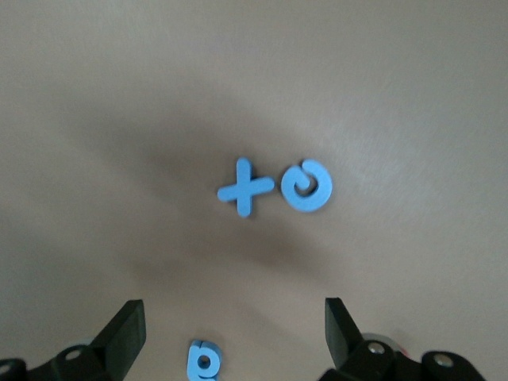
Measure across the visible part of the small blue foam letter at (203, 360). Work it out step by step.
Actual span: about 2.4 cm
Edge pixels: (188, 360), (221, 360)
Span in pixels = 221 - 188 = 33 px
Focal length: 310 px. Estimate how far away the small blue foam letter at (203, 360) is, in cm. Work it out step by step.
Depth = focal length * actual span / span in pixels = 310 * 2.4 / 33 = 22.5 cm
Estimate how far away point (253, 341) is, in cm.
22.3
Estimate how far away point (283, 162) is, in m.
0.204
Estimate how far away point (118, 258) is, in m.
0.224
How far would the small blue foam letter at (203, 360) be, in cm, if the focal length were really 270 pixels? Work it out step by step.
Depth = focal length * actual span / span in pixels = 270 * 2.4 / 33 = 19.6 cm
